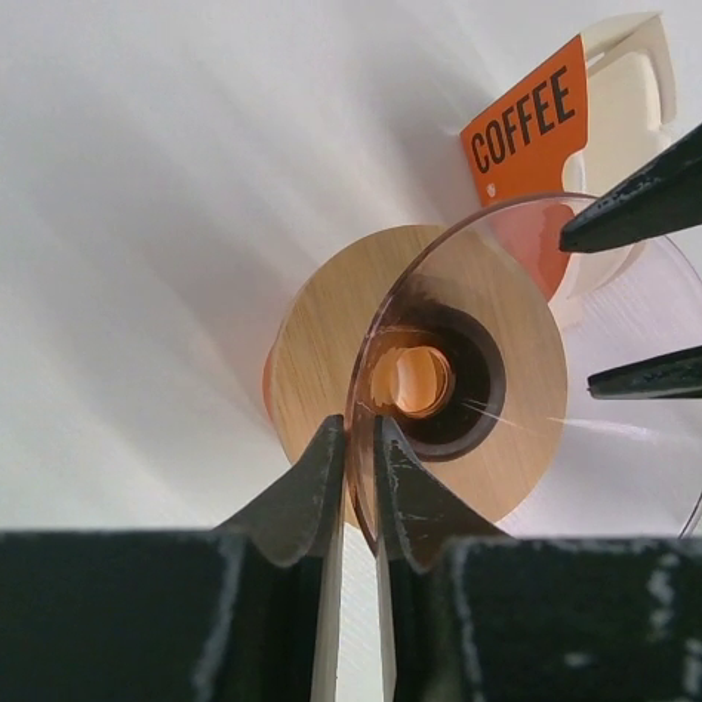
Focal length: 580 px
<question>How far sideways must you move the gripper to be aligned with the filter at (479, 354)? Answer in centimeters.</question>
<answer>right: 4.6 centimeters</answer>
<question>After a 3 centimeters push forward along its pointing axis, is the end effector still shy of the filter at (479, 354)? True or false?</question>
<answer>true</answer>
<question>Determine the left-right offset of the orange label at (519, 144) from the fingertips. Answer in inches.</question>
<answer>right: 3.4 inches</answer>
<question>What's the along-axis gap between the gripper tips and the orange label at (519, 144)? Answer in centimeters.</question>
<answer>21.7 centimeters</answer>
